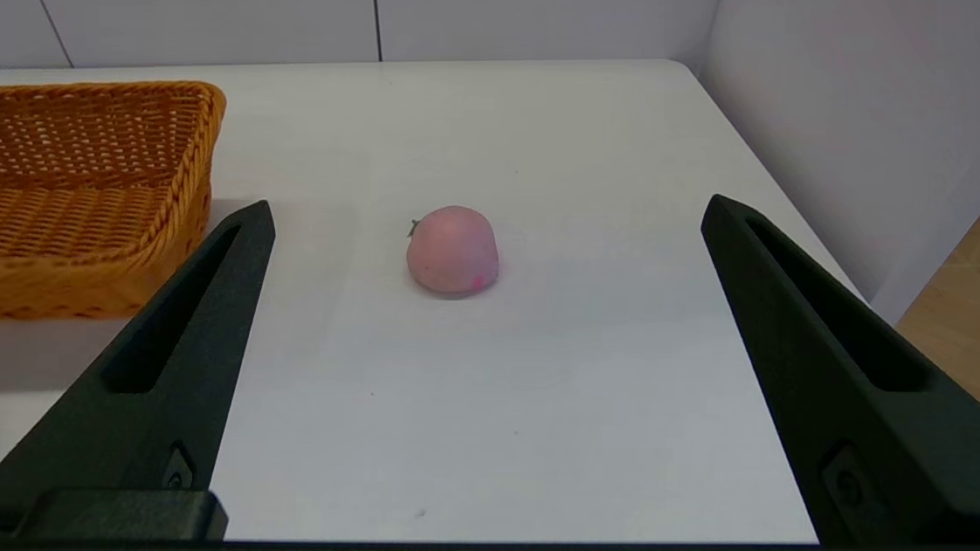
Query: Measure the width of the peach from the image.
Result: I'd put it at 5.7 cm.
Query: depth check: the peach vs the basket, which is farther
Result: The basket lies farther out.
